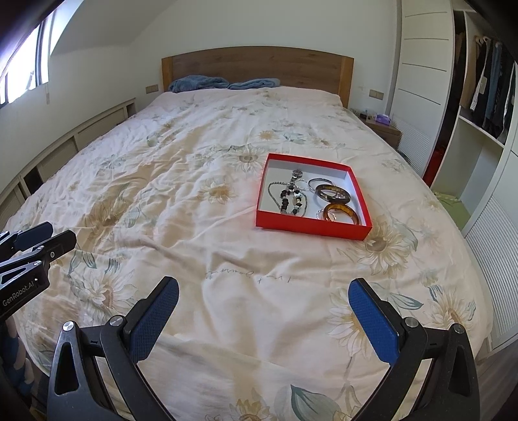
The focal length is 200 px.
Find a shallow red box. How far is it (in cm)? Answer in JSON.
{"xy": [308, 227], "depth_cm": 32.5}
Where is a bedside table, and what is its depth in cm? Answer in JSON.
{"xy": [384, 128], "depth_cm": 142.2}
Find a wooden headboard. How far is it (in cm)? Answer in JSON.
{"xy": [256, 66], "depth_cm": 141.7}
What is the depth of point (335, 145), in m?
0.618
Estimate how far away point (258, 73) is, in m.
1.454
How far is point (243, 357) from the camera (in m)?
0.183
